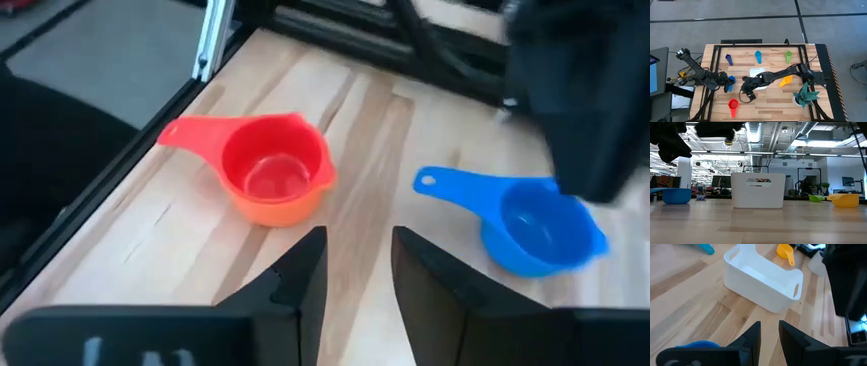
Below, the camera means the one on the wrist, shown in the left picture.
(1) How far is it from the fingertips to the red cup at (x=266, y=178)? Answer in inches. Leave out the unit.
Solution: 7.5
